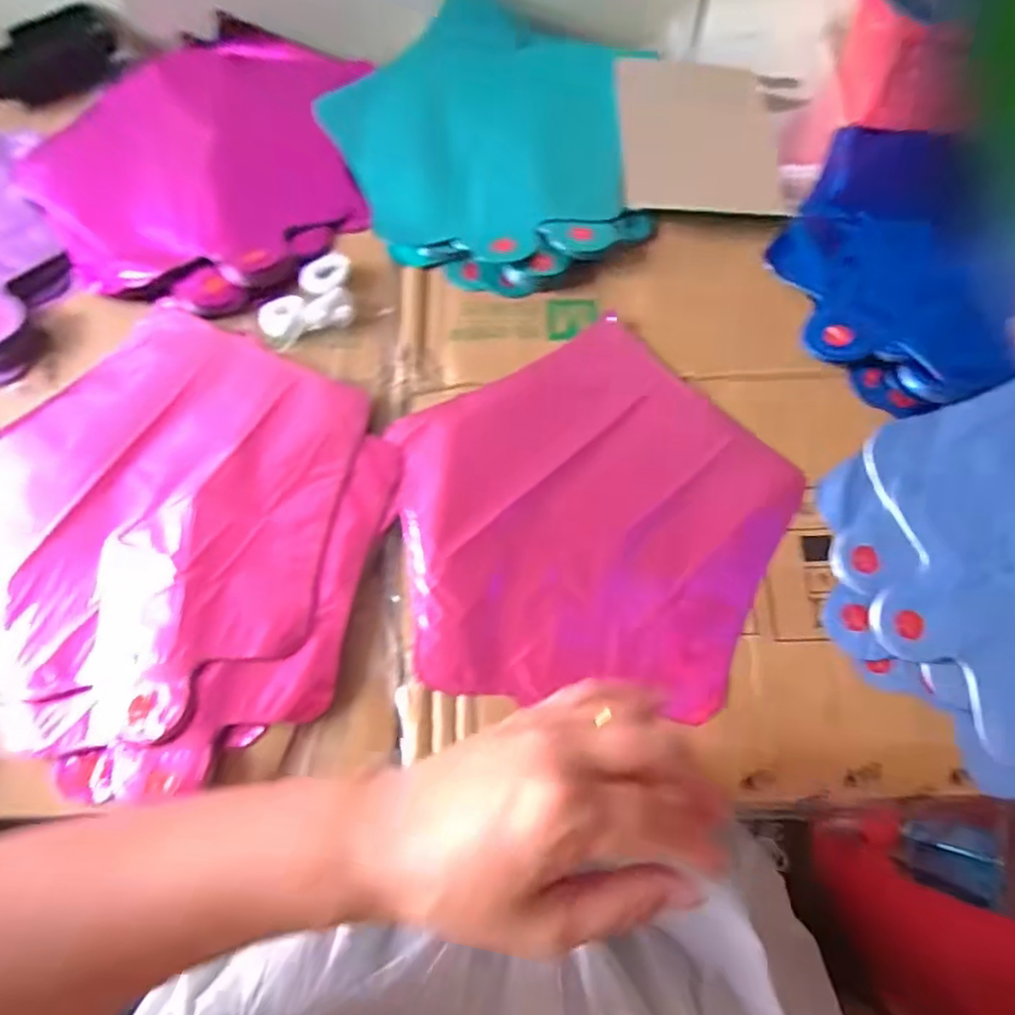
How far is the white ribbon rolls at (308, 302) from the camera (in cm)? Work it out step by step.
Opposite edges: (255, 320), (347, 286)
Real size ≈ 6.4 cm
Size in pixels = √((347 - 255)² + (320 - 286)²) = 98 px
Focal length ≈ 610 px
Depth = focal length · real size / size in pixels = 610 · 6.4 / 98 = 39.8 cm
